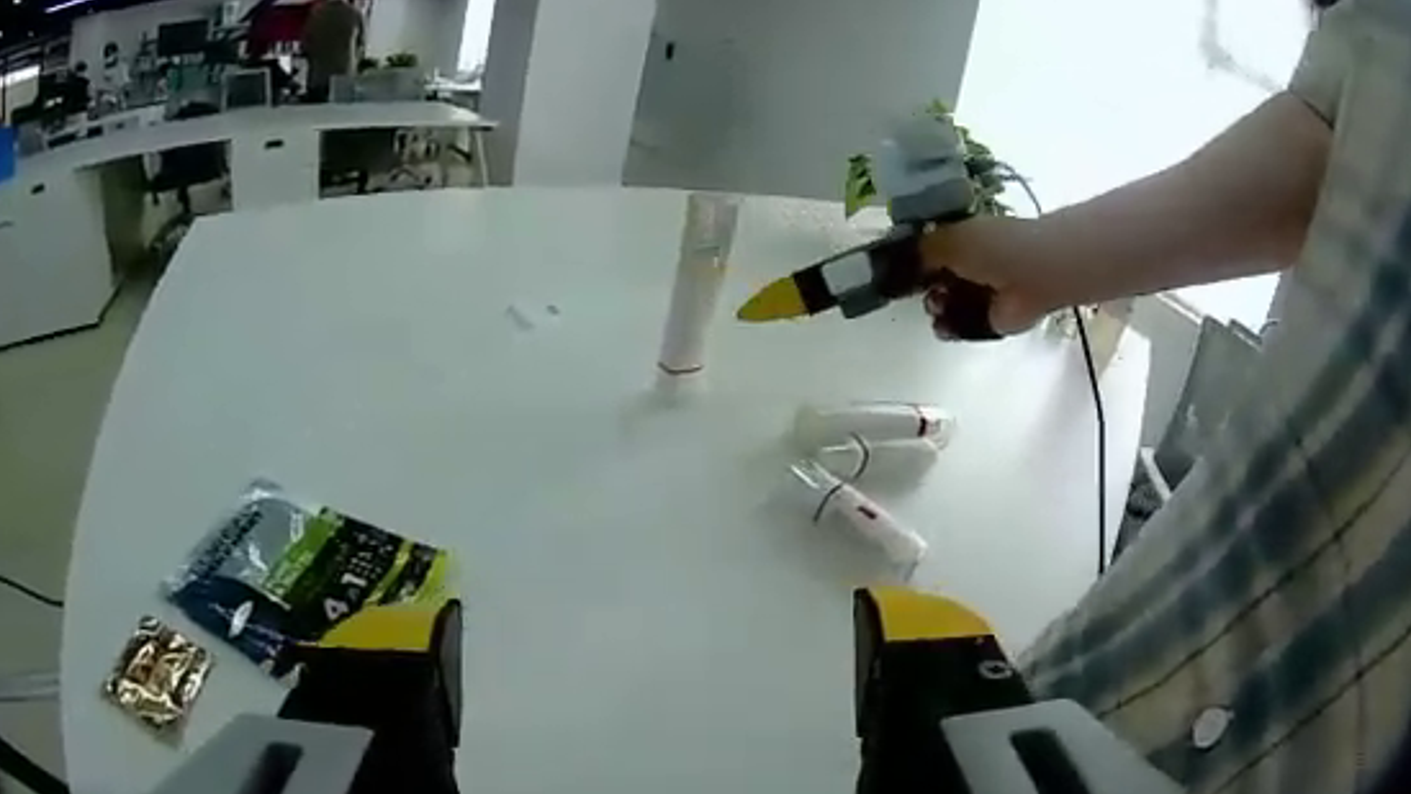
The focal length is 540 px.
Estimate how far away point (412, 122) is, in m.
2.074
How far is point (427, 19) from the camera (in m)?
5.141
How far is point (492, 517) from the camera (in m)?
0.322
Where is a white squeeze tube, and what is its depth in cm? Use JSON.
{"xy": [713, 214], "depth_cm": 40.0}
